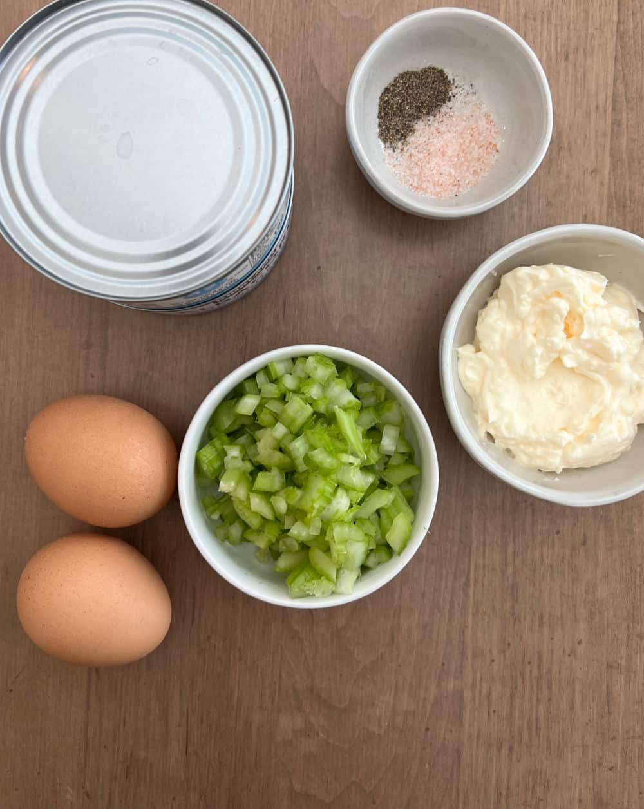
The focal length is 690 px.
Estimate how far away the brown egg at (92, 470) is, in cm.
24.2
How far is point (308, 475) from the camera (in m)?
0.25
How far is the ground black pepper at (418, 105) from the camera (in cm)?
27.9
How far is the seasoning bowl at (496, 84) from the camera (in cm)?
27.3
